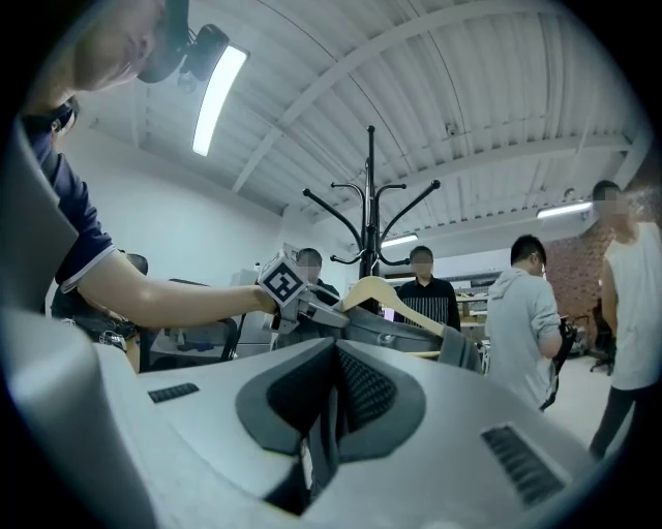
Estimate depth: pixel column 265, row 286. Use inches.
Its depth is about 9.7 in.
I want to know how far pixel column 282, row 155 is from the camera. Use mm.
1593 mm from the camera.
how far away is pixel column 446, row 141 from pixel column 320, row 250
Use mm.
Around 2480 mm.
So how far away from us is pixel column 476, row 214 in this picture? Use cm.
Pixel column 476, row 214 sits about 206.0 cm away.
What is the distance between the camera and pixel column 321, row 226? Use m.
Around 3.004 m.
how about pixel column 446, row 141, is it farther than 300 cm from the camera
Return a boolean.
False
